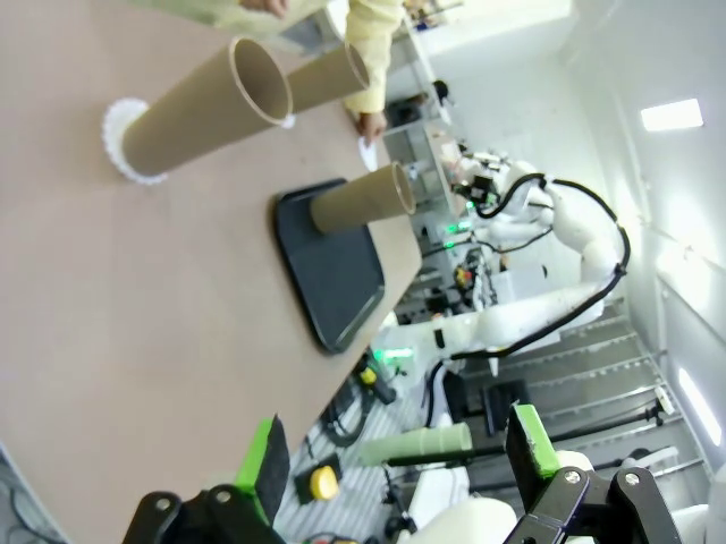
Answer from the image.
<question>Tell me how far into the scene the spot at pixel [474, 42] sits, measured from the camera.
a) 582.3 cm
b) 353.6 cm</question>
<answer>b)</answer>
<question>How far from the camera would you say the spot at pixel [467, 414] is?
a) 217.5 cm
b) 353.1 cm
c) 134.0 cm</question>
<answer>b)</answer>
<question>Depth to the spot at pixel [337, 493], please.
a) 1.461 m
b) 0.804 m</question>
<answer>b)</answer>
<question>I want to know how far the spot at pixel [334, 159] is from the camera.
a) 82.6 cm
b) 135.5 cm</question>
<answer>a)</answer>
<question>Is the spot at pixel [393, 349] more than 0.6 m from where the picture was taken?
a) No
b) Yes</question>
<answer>b)</answer>
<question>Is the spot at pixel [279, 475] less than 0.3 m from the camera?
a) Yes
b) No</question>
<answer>a)</answer>
